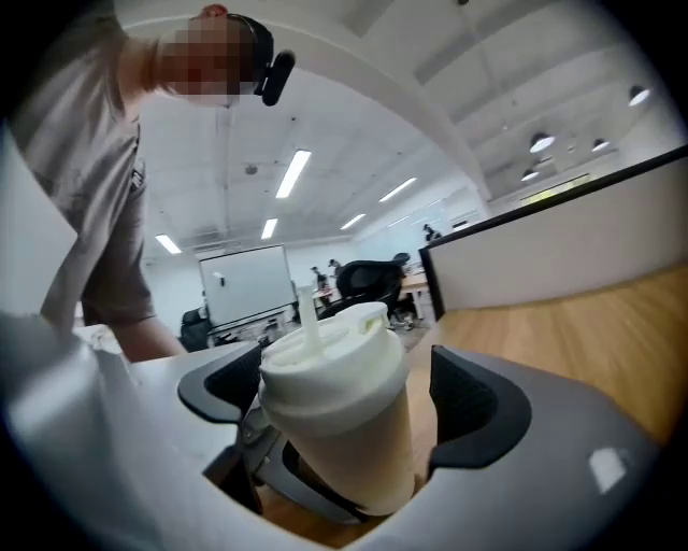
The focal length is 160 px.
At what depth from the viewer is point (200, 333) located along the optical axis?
1.50 m

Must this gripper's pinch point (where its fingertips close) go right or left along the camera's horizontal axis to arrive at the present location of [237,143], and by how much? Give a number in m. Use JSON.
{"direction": "left", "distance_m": 1.848}

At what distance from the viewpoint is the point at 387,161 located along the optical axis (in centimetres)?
404.6

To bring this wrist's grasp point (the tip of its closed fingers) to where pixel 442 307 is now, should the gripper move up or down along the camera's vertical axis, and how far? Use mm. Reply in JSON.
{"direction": "down", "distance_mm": 88}

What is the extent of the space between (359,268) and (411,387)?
0.38 meters

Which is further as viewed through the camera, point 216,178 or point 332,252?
point 332,252

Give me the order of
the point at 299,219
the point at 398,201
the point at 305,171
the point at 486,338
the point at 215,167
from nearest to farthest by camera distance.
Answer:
the point at 486,338, the point at 215,167, the point at 305,171, the point at 398,201, the point at 299,219

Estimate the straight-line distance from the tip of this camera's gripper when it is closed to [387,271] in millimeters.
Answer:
499

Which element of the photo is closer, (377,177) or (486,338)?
(486,338)

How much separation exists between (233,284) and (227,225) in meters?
3.31

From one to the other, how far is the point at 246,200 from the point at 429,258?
4.74 metres

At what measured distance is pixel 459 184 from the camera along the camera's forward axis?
3887 mm

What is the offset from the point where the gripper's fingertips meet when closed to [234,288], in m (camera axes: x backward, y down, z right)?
(-1.841, 0.200, -1.456)

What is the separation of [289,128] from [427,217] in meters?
4.48

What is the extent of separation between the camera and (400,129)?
287.9cm

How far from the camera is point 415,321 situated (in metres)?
2.41

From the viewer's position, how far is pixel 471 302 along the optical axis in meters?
0.46

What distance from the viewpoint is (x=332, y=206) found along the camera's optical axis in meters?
5.93

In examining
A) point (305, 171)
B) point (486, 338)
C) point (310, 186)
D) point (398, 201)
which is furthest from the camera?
point (398, 201)

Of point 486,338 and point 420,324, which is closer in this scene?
point 486,338

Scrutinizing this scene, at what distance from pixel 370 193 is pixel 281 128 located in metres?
4.06

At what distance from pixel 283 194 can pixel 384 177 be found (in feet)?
11.52

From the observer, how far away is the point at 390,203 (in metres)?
5.55

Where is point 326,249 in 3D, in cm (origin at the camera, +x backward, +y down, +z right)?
(-644.9, -84.4, -69.6)

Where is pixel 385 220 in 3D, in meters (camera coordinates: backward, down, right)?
(-5.778, -1.855, 1.544)

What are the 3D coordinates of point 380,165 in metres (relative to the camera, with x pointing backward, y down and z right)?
(-4.140, -3.009, 1.042)

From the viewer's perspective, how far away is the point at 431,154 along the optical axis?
385.4 cm
